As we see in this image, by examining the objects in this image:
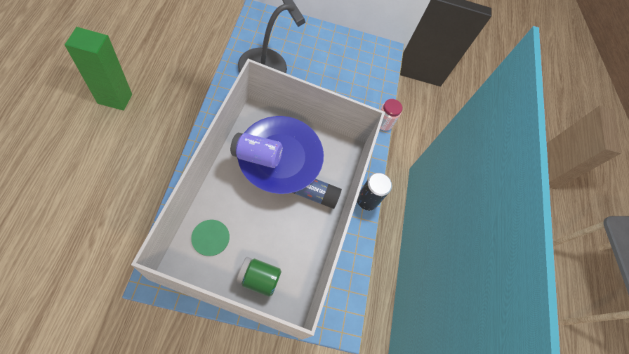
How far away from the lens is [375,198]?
3.439 feet

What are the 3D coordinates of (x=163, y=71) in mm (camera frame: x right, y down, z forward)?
(-852, -591, 2236)

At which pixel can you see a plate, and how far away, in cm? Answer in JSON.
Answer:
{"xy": [293, 158], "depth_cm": 108.9}

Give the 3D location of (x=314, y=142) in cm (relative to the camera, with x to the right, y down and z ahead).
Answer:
(0.1, -9.5, 110.4)

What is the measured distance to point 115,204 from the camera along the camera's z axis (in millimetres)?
1883

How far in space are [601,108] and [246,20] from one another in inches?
72.52

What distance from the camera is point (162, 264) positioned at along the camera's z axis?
3.216ft

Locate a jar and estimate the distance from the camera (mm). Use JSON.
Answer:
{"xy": [256, 149], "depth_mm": 988}

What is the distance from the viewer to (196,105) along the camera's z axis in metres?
2.182

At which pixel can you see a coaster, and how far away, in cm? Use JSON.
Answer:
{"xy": [210, 237], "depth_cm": 102.3}

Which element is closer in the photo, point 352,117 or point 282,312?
point 282,312

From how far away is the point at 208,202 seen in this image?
106.5 cm

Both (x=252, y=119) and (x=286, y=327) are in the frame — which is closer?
(x=286, y=327)

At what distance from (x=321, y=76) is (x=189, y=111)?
1.100m

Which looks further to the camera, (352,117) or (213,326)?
(213,326)

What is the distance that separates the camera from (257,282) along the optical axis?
3.068 ft

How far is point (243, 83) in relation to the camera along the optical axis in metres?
1.111

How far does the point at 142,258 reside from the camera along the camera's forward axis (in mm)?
840

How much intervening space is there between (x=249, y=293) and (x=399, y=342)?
993 millimetres

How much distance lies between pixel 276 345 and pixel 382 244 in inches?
27.80
